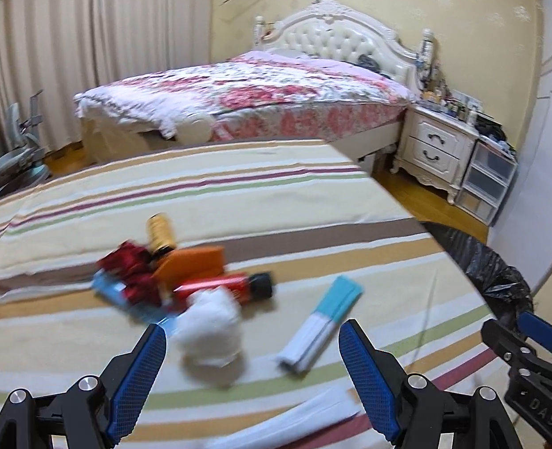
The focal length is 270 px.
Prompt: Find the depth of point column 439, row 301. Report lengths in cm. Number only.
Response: 20.7

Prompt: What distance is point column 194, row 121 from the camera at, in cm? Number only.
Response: 59.5

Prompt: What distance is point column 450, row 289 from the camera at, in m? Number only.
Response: 0.218

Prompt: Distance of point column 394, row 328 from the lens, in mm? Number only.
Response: 186

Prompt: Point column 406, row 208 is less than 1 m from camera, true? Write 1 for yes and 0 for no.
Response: 0

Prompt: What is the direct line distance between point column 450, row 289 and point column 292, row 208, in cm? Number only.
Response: 18.9

